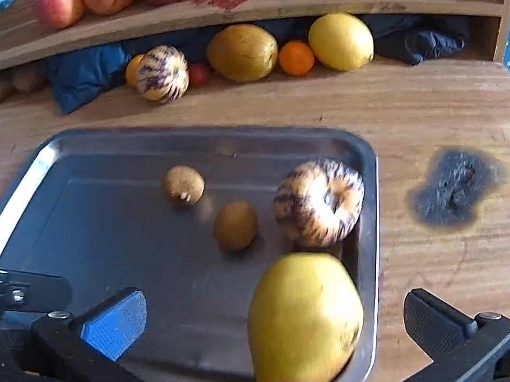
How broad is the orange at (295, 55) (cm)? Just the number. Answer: 3.4
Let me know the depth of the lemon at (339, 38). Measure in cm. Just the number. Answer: 34.5
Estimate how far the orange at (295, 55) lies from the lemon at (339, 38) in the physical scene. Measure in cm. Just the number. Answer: 4.5
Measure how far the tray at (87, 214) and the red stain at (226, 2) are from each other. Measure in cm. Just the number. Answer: 24.3
